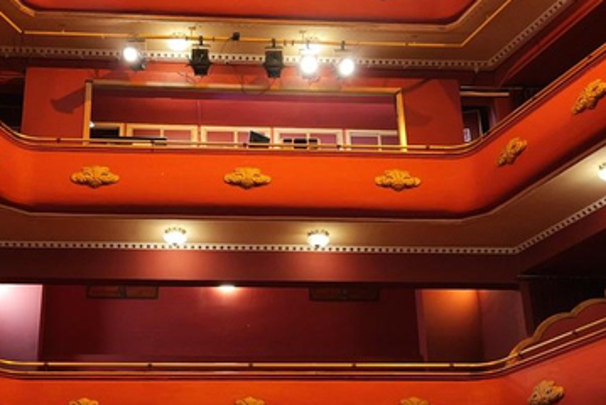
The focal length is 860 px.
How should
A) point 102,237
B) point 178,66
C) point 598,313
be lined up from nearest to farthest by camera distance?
point 598,313
point 102,237
point 178,66

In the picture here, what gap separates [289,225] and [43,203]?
3.22 metres

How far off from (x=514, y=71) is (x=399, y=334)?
440cm

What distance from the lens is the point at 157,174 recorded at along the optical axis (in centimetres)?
1126

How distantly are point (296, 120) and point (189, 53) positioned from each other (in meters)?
2.09

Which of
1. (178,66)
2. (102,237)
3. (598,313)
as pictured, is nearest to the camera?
(598,313)

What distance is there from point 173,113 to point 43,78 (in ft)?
6.90

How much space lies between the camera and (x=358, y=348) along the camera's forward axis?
13.1 m

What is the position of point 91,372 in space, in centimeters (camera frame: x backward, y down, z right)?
(-972, 197, -245)

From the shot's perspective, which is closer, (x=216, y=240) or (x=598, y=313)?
(x=598, y=313)

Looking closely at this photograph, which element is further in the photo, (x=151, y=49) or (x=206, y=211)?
(x=151, y=49)

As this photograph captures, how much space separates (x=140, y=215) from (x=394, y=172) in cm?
343

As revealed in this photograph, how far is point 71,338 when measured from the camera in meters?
12.6

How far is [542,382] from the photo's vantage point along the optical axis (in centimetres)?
947

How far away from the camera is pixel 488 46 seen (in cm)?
1367

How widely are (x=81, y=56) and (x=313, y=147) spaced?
4091 millimetres

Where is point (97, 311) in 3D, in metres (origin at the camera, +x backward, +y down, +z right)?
(-12.84, 1.66, -3.14)

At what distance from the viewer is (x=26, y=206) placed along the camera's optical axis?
424 inches

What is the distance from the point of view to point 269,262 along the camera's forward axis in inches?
466

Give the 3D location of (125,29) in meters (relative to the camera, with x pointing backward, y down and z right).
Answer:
(-13.11, -2.64, -2.72)

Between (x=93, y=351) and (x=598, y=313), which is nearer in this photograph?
(x=598, y=313)

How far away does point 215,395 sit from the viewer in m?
9.80

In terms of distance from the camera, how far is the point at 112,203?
432 inches
